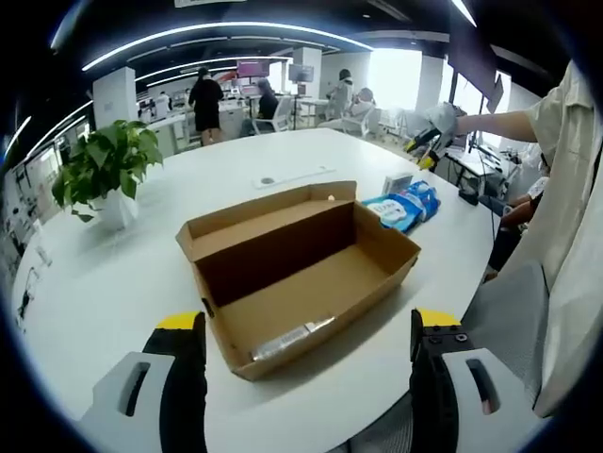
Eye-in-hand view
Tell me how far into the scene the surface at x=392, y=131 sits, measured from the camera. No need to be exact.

4.15 m

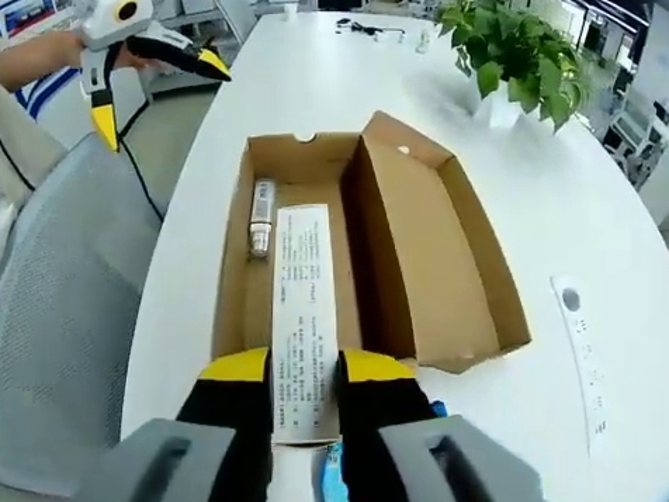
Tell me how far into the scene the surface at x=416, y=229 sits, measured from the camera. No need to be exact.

0.31 m

